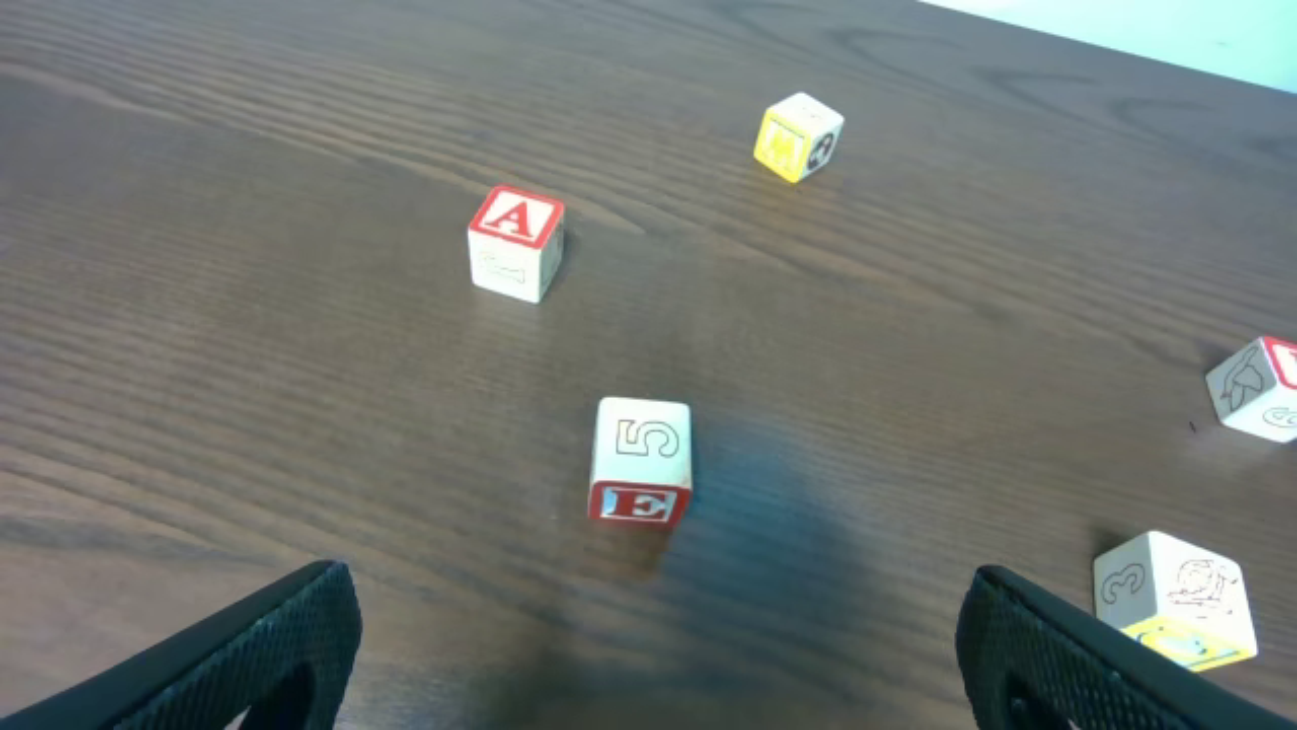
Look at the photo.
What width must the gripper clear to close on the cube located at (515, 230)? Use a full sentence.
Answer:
Edge to edge, the cube located at (515, 230) spans 3.6cm.
